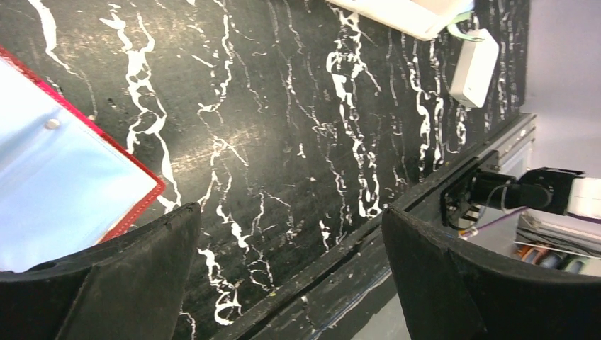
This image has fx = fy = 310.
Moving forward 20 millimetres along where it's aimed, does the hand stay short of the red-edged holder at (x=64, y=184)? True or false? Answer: True.
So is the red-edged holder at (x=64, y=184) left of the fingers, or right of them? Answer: Left.
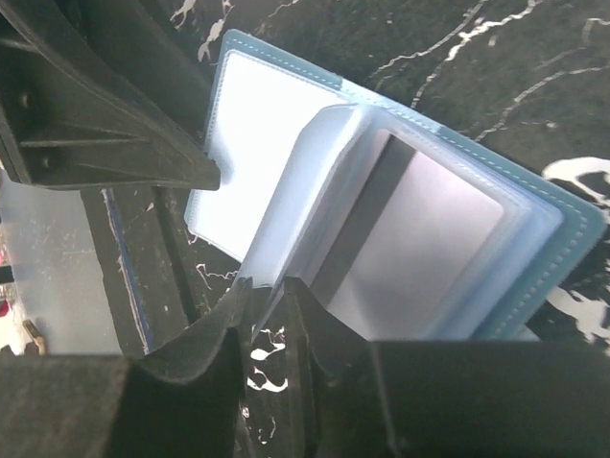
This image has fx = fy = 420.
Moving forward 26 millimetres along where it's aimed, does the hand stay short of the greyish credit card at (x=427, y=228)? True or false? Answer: False.
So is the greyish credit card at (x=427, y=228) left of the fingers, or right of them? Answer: Right.
